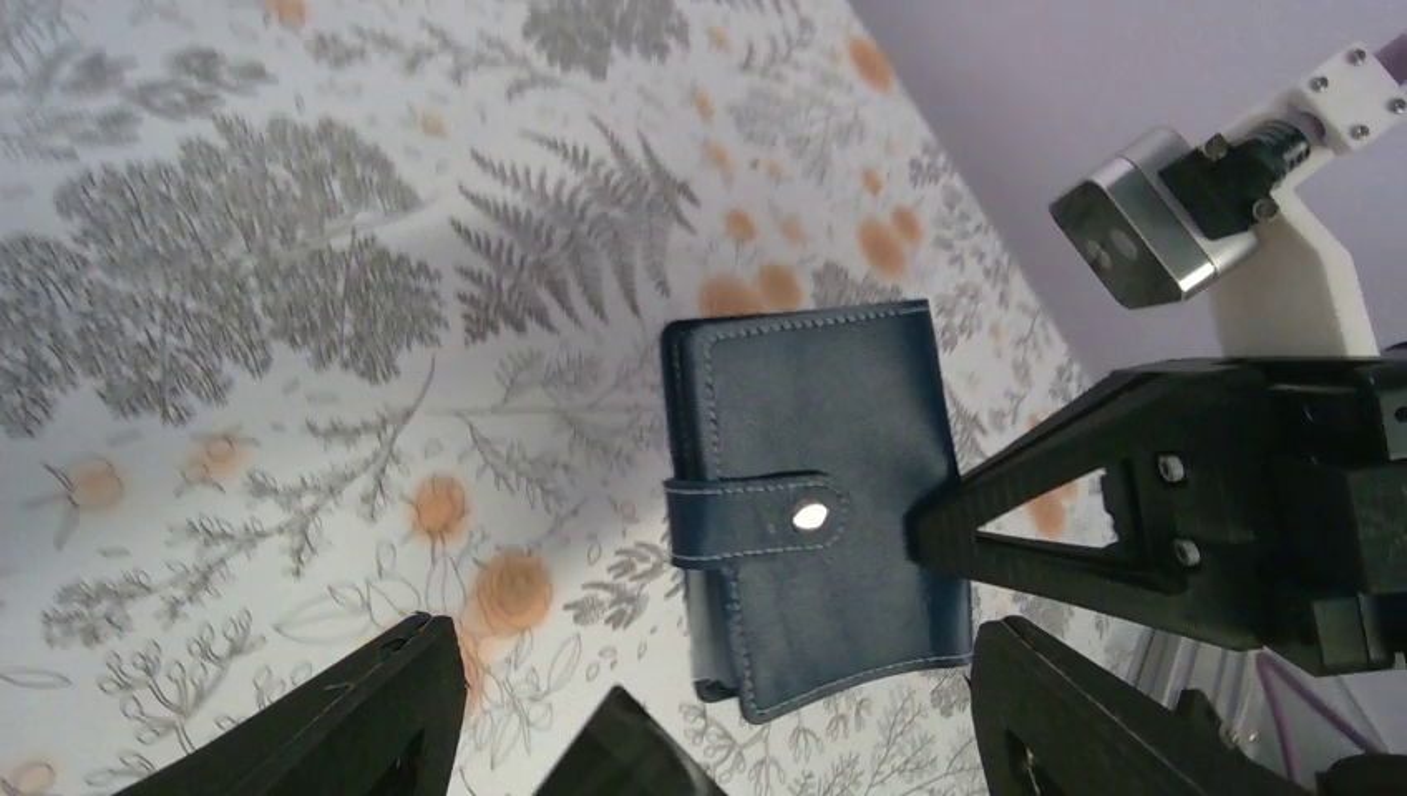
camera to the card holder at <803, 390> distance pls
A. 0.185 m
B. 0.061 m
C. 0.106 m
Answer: A
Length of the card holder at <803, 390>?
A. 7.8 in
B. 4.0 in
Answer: B
